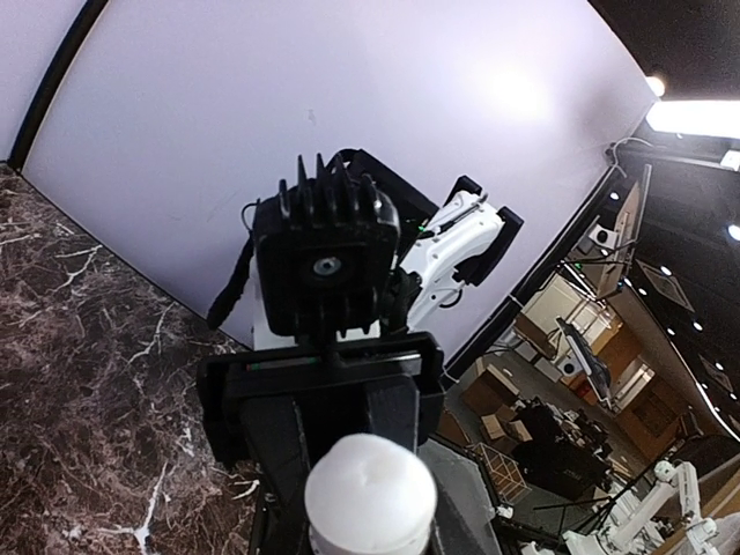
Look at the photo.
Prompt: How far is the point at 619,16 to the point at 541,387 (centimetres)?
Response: around 364.3cm

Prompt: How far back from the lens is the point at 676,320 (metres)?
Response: around 4.056m

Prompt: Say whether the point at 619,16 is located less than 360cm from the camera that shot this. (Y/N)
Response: Y

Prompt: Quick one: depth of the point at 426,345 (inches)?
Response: around 6.5in

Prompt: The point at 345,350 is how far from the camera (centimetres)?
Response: around 15.9cm

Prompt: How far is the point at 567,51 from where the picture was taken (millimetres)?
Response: around 592mm

